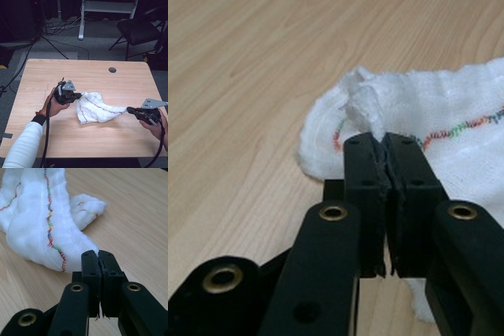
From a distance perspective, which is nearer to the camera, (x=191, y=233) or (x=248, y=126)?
(x=191, y=233)

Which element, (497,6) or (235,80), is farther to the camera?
(497,6)

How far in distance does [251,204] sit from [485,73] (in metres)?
0.156

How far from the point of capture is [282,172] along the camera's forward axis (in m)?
0.223

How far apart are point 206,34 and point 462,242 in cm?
32.0

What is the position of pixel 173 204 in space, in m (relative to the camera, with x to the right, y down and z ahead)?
(-0.103, 0.023, 0.215)

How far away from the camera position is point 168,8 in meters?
0.341

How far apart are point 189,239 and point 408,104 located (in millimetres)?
150

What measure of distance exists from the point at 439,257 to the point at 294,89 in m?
0.214

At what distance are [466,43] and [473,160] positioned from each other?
18.1 centimetres

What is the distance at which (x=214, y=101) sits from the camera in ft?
0.867

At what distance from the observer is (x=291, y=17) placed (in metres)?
0.320

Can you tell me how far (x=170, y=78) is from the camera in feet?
0.927

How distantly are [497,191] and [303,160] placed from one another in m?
0.123

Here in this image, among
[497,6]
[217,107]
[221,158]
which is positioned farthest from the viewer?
[497,6]

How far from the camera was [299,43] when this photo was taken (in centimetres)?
29.8

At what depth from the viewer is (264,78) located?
0.275m

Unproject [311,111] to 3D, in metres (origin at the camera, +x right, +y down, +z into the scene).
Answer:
(-0.017, -0.040, 0.234)

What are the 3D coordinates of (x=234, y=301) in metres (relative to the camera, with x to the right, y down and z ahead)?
(-0.017, 0.023, 0.057)

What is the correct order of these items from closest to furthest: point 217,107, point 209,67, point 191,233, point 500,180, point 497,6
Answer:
1. point 500,180
2. point 191,233
3. point 217,107
4. point 209,67
5. point 497,6

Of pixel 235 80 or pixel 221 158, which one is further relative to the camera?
pixel 235 80

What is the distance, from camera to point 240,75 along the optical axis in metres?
0.279

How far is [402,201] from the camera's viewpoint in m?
0.083
